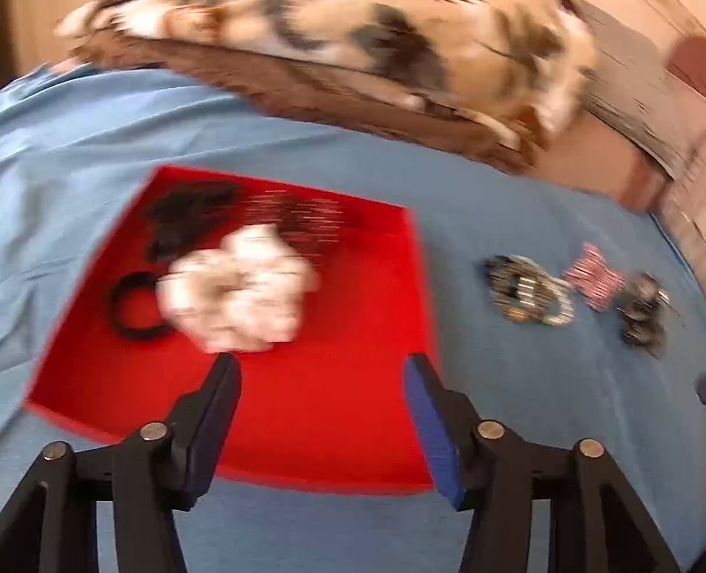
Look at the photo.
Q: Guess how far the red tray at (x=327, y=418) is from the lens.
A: 20.9 cm
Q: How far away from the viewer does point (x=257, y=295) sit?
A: 21.4 cm
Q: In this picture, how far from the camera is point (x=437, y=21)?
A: 36.2 cm
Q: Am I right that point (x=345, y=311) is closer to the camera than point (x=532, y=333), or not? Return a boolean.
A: true
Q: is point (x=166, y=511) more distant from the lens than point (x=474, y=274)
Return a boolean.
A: false
